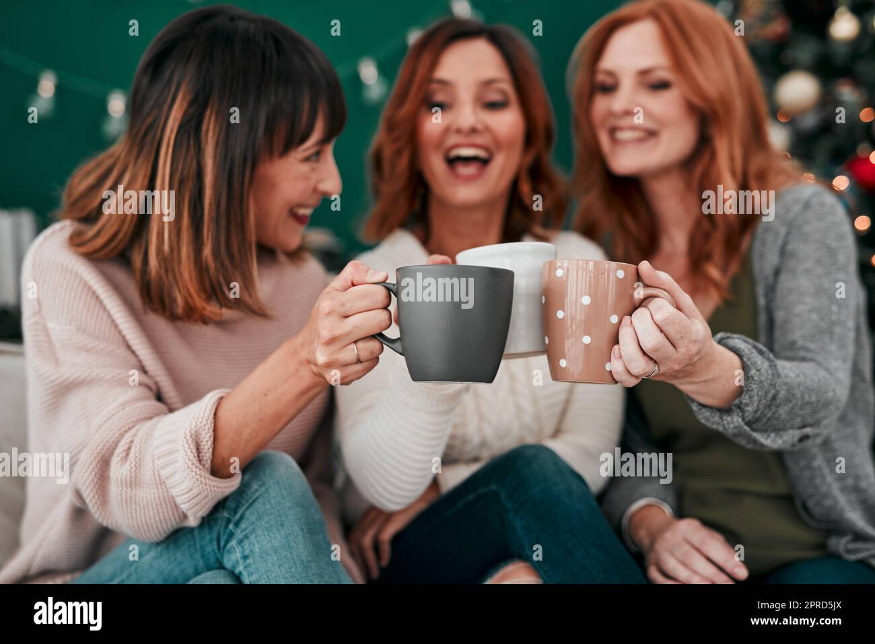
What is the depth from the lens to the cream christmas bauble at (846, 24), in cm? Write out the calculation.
Edge pixels: (844, 6), (844, 41)
True size across the line of sight: about 8.5 cm
Apparent size = 41 - 6 = 35 px
Focal length: about 750 px
Depth = focal length * true size / apparent size = 750 * 8.5 / 35 = 182.1 cm
